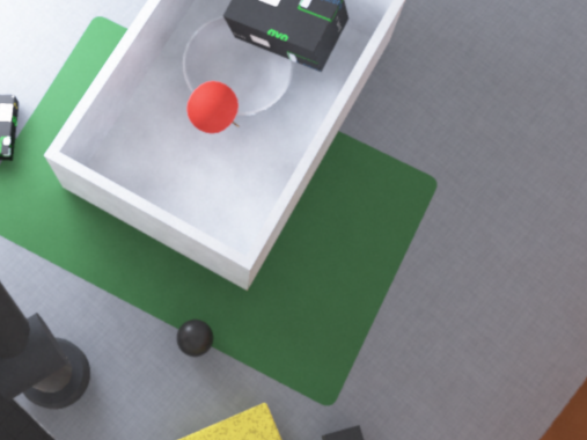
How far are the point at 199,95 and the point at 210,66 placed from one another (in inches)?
4.66

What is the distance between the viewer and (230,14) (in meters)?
1.080

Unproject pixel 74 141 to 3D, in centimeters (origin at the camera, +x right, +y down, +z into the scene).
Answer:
(-25.0, -8.9, 103.0)

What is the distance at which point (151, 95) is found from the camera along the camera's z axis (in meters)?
1.146

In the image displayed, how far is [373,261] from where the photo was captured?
3.655 feet

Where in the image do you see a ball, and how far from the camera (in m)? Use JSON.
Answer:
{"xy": [195, 337], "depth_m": 1.032}

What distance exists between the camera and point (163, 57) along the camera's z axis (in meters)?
1.161

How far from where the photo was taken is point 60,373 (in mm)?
960

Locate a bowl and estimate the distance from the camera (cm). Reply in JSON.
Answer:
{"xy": [235, 67], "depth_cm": 115.9}

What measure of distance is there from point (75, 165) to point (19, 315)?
213mm

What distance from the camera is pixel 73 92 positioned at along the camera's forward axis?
1.143 m

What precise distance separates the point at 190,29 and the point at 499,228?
46.6 centimetres

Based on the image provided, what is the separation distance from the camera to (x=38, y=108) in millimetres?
1134

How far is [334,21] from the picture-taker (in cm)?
107.0

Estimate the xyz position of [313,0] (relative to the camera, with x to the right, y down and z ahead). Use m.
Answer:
(0.023, -0.258, 1.066)
